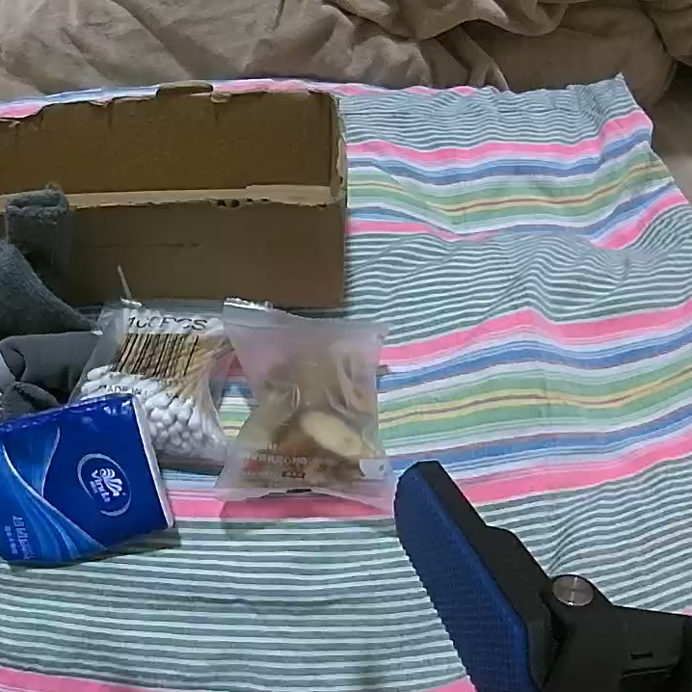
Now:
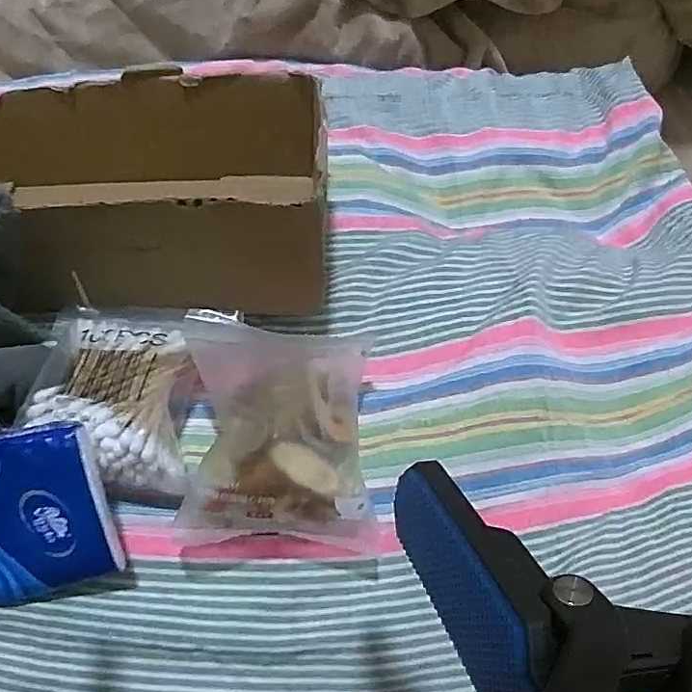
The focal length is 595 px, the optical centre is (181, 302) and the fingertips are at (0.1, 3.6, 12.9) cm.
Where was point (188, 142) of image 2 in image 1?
[217, 153]
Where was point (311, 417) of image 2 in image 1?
[337, 389]
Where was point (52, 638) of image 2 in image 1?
[103, 595]
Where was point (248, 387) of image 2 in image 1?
[280, 366]
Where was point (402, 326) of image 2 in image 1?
[413, 316]
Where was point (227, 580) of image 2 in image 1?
[264, 537]
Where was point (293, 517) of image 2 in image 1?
[323, 477]
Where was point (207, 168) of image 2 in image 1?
[235, 177]
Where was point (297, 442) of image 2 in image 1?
[325, 410]
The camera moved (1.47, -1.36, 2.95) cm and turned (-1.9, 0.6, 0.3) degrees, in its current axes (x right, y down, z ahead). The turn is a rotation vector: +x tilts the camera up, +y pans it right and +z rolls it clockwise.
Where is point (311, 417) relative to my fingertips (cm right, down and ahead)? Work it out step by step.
In image 1: (337, 389)
Lens distortion: small
Without the rotation = (337, 389) rotated by (1.9, -0.6, -0.3) degrees = (330, 368)
Disparity in y = 368 - 417 = -49 px
Pixels from centre = 368 - 302 = 66 px
Depth = (focal length · move down - pixels from centre · move ahead) / disparity = (595 · (-1.36) - 66 · 2.95) / (-49) = (-809.2 - 194.7) / (-49) = -1003.9 / (-49) = 20.5 cm
Right of the camera ≈ 4.6 cm
Down from the camera ≈ 4.1 cm
Offset = (right, down, depth) - fingertips = (4.6, 4.1, 20.5) - (0.1, 3.6, 12.9) = (4.5, 0.5, 7.6) cm
Between the fingers? no
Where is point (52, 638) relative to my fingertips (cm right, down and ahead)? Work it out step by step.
In image 1: (103, 595)
Lens distortion: too large to triangulate
Depth ≈ 19.2 cm
Right of the camera ≈ -4.8 cm
Down from the camera ≈ 12.5 cm
Offset = (right, down, depth) - fingertips = (-4.8, 12.5, 19.2) - (0.1, 3.6, 12.9) = (-4.9, 8.9, 6.3) cm
Between the fingers? no
